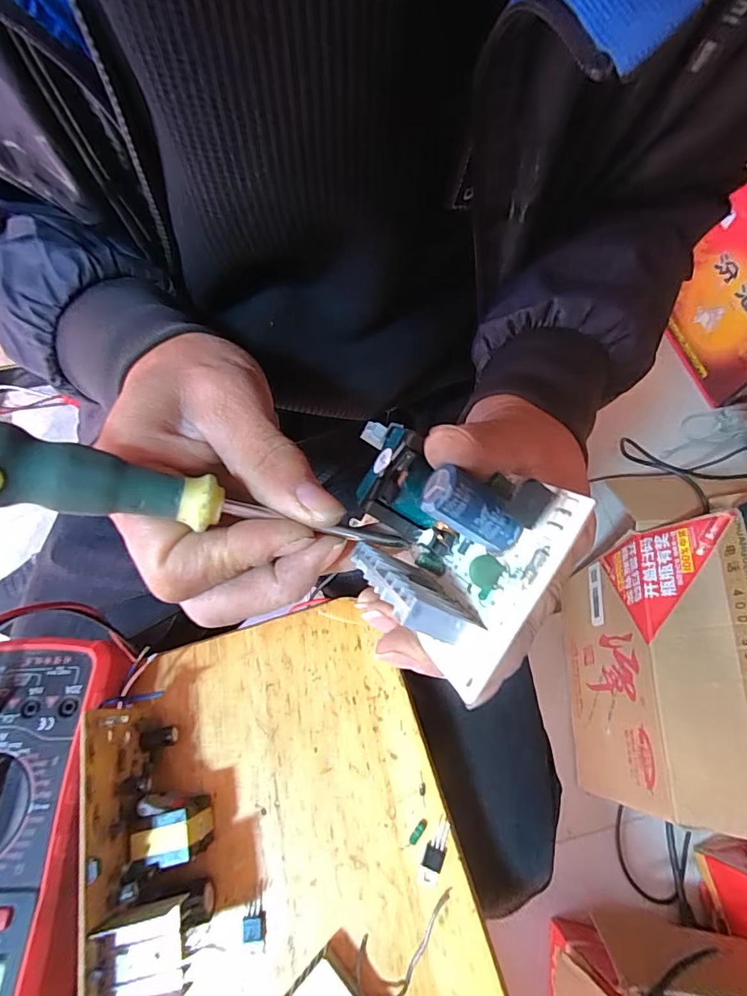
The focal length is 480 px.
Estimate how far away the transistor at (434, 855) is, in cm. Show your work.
Edge pixels: (445, 818), (424, 885)
Actual size ≈ 3.5 cm
Size in pixels = √((445 − 424)² + (885 − 818)²) = 70 px
Depth = focal length × actual size / size in pixels = 480 × 3.5 / 70 = 24.0 cm
